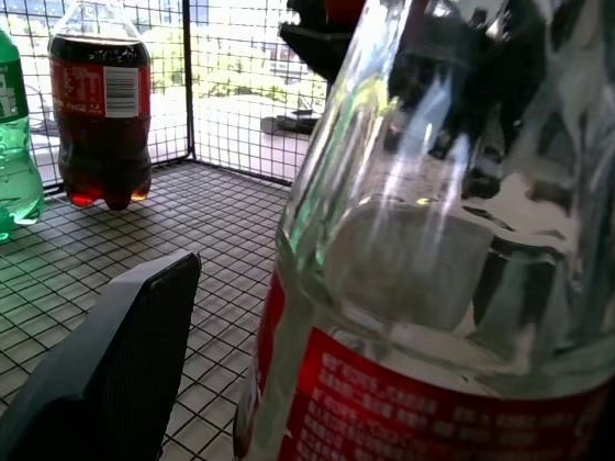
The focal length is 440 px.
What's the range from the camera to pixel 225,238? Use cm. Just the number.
31.6

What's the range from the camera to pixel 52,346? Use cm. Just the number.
19.7

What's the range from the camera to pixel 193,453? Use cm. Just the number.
15.1

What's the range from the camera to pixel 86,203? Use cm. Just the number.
33.3

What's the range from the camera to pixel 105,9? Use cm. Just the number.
28.6

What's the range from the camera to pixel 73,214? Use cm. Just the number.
32.2

